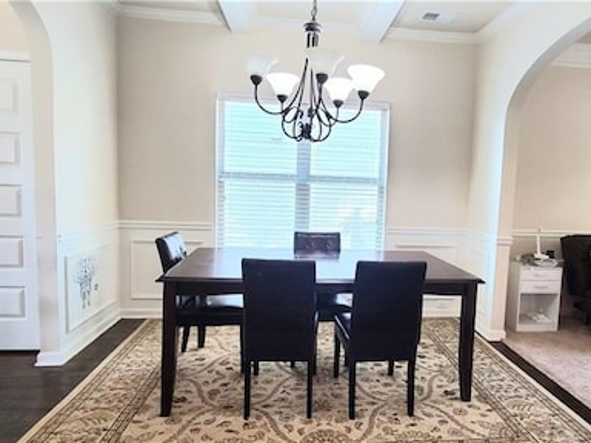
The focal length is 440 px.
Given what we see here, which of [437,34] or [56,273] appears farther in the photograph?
[437,34]

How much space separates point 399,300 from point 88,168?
8.37ft

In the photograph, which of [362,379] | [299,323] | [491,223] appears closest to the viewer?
[299,323]

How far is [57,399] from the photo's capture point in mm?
2586

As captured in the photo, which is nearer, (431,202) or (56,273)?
(56,273)

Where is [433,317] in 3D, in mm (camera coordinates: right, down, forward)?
(1350, 937, 4117)

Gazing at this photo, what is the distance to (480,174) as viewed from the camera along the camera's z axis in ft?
12.6

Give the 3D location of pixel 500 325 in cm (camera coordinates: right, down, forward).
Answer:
(177, 89, 357)

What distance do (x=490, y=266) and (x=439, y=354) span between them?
98 cm

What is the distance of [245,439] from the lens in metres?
2.14

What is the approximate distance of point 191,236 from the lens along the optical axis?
413 cm

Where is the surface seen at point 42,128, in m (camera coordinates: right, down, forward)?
(-1.58, -0.59, 2.93)

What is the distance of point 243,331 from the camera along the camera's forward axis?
7.70 ft

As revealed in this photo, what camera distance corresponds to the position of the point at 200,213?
410 centimetres

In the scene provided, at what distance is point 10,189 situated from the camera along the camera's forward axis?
3118 millimetres

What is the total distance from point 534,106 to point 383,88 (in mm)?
1462

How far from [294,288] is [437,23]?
283 centimetres

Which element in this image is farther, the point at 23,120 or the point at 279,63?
the point at 279,63

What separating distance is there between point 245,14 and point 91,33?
3.81 ft

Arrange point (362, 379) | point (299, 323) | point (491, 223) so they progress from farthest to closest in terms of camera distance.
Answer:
point (491, 223) > point (362, 379) > point (299, 323)

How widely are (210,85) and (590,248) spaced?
12.4ft

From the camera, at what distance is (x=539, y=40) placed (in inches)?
116

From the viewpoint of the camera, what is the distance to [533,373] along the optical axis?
9.32ft
